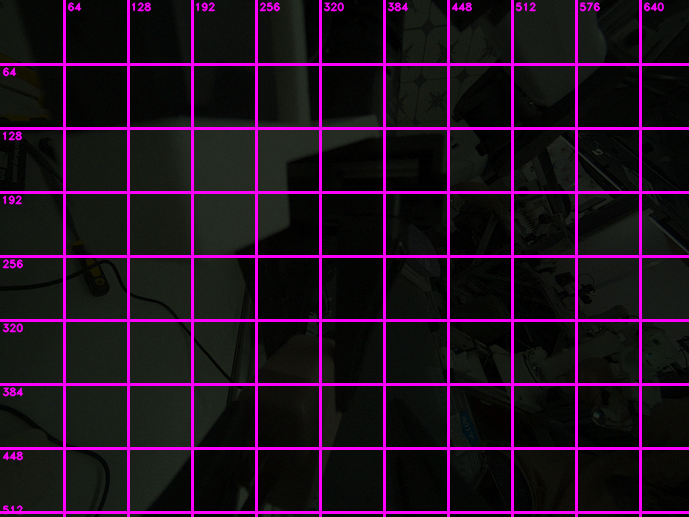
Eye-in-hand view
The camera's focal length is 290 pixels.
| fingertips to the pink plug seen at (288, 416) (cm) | 1.2 |
